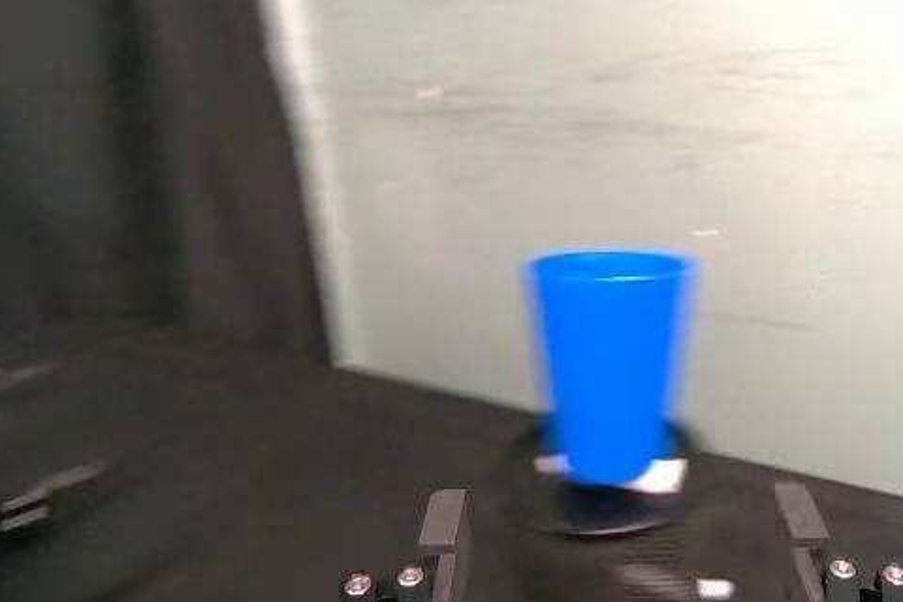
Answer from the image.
<question>What is the real-world size of the blue cup at pixel <612, 311> at its longest?
a: 9.3 centimetres
b: 4.8 centimetres</question>
<answer>a: 9.3 centimetres</answer>
<question>How wide must the gripper open to fit around the blue cup at pixel <612, 311>?
a: 4.9 centimetres
b: 2.9 centimetres</question>
<answer>a: 4.9 centimetres</answer>
